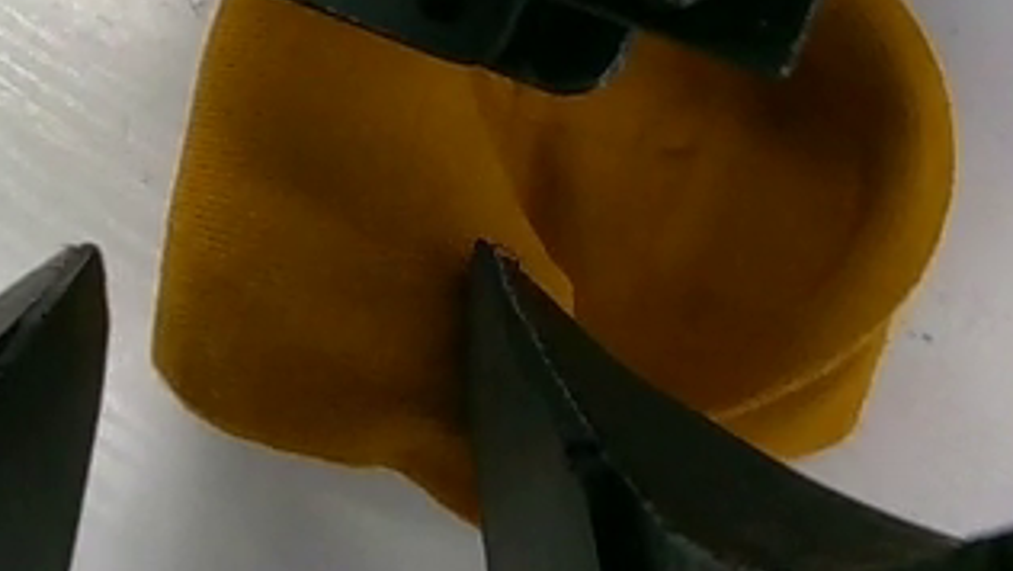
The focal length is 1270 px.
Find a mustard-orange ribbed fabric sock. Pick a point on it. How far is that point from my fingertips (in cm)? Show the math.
Where the fingertips would meet: at (279, 279), depth ≈ 14.9 cm
Mustard-orange ribbed fabric sock: at (735, 226), depth ≈ 17.3 cm
Ahead = object depth − fingertip depth = 17.3 − 14.9 = 2.4 cm
Right of the fingertips ≈ 6.2 cm
Down from the fingertips ≈ -0.4 cm
Total distance = √(ahead² + right² + down²) = √(2.4² + 6.2² + (-0.4)²) = 6.7 cm
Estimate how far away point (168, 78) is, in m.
0.193
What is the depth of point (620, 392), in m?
0.098
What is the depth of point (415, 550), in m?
0.189
